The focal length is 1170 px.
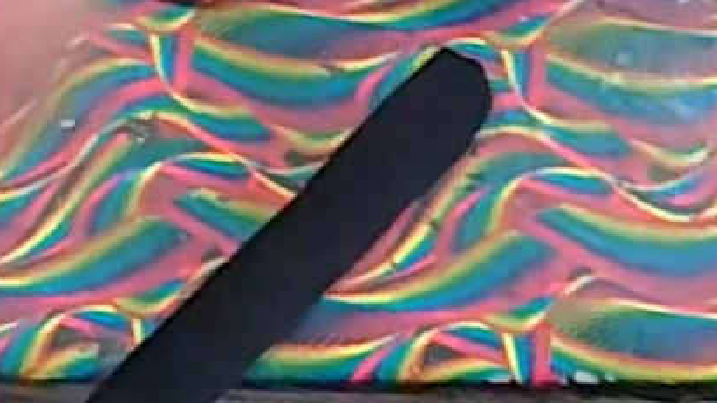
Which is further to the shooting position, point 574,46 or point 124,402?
point 574,46

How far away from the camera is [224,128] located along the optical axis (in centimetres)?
33.0

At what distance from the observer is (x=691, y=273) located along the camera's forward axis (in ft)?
1.062

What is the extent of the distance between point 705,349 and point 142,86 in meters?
0.171

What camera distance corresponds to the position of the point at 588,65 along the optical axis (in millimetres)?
338

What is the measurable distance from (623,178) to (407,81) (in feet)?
0.216

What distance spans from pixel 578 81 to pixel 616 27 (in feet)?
0.066

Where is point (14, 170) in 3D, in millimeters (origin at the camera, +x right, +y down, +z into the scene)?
(-96, -9, 324)

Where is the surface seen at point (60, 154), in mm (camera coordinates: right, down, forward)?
(-83, -13, 325)

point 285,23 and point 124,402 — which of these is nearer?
point 124,402

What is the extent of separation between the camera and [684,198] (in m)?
0.329

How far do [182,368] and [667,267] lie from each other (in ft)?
0.441

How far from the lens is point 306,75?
1.098 ft

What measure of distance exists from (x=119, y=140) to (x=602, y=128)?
0.444 feet

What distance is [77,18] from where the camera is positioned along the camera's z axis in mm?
335

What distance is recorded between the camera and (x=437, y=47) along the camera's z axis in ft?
1.108

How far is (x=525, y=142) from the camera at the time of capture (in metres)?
0.331

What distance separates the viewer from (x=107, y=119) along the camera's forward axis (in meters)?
0.328

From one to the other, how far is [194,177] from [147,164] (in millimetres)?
14

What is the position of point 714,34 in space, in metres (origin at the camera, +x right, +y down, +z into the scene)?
(0.101, -0.047, 0.341)
